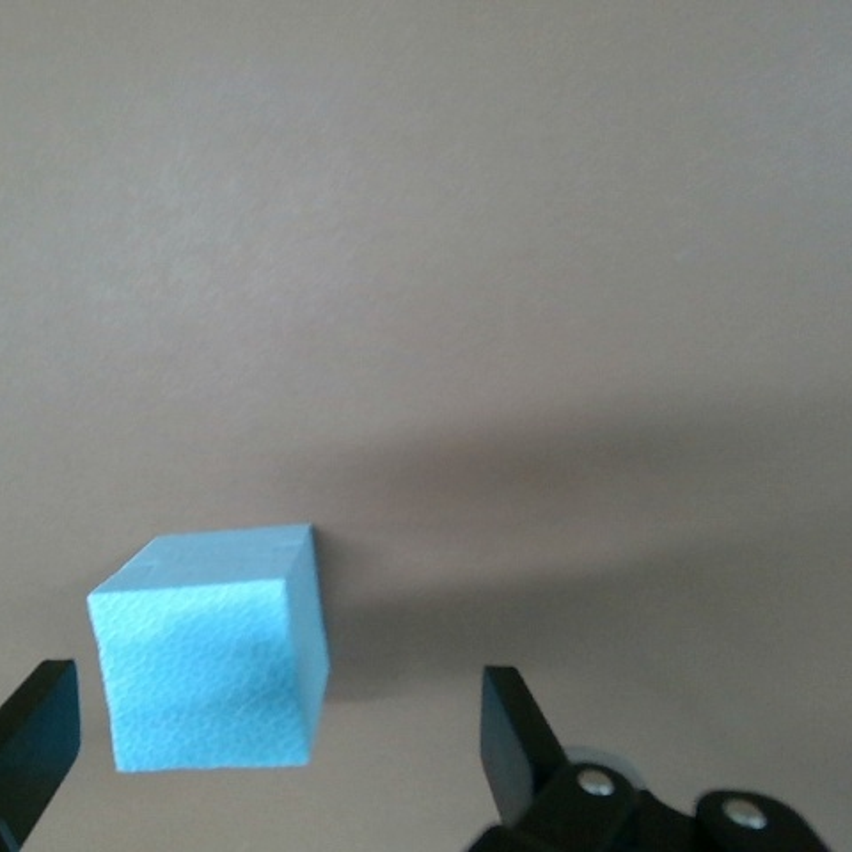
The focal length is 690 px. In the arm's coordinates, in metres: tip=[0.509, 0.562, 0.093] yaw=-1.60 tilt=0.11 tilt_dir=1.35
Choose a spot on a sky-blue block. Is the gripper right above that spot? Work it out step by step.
Sky-blue block: pixel (210, 634)
Spot straight below the gripper: (320, 584)
Gap right in the picture ≈ -0.028 m
Gap up in the picture ≈ -0.004 m
Picture right, in the arm's axes = (cos(yaw), sin(yaw)) = (cos(-1.60), sin(-1.60)) = (-0.029, -1.000)
Picture up, in the arm's axes = (-sin(yaw), cos(yaw)) = (1.000, -0.029)
Move = gap right × picture right + gap up × picture up = -0.028 × (-0.029, -1.000) + (-0.004) × (1.000, -0.029) = (-0.003, 0.028) m
New position = tip + move = (0.509, 0.562) + (-0.003, 0.028) = (0.506, 0.590) m
Length of the move = √((-0.003)² + 0.028²) = 0.028 m
Lined up (within 0.02 m)? 0.028 ≥ 0.02, so no
